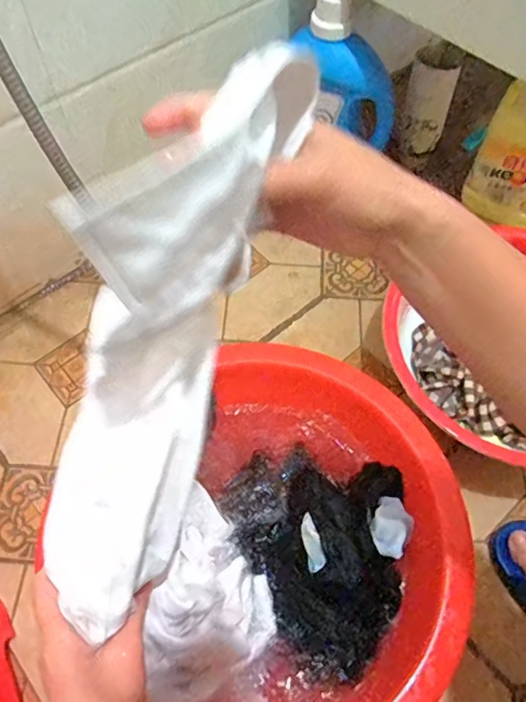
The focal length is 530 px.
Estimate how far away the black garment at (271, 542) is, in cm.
59.1
